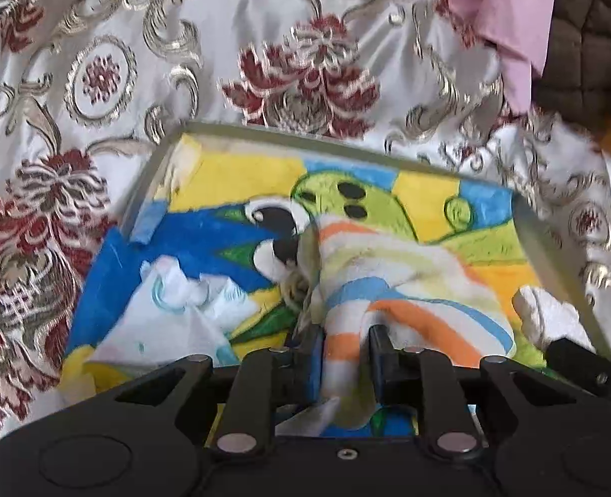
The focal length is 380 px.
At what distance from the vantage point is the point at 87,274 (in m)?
0.184

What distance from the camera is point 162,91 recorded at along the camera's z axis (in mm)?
287

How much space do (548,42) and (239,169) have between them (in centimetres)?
53.9

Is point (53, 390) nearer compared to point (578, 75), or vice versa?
point (53, 390)

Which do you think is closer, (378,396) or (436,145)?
(378,396)

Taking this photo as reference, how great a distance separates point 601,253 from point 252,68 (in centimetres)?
38.8

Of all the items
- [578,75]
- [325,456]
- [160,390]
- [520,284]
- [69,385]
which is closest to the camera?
[325,456]

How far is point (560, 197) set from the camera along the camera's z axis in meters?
0.393

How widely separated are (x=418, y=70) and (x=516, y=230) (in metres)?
0.202

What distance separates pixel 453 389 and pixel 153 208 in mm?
208

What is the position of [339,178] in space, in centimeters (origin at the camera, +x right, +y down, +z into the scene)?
(2.9, -6.1, 32.2)

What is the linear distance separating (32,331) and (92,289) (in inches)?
1.69

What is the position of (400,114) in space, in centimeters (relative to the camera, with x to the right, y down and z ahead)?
(10.0, -14.5, 37.8)

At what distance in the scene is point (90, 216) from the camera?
8.05 inches

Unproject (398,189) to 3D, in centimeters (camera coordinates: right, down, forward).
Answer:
(8.4, -5.4, 33.0)

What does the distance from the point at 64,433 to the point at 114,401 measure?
0.055 feet

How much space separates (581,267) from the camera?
28.9 centimetres

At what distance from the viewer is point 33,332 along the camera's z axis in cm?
15.2

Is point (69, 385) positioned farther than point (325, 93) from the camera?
No

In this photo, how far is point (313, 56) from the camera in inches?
13.40

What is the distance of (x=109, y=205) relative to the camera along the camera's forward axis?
8.60 inches

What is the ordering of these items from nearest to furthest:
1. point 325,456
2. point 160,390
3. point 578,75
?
point 325,456
point 160,390
point 578,75

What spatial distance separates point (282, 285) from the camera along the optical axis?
0.240 meters
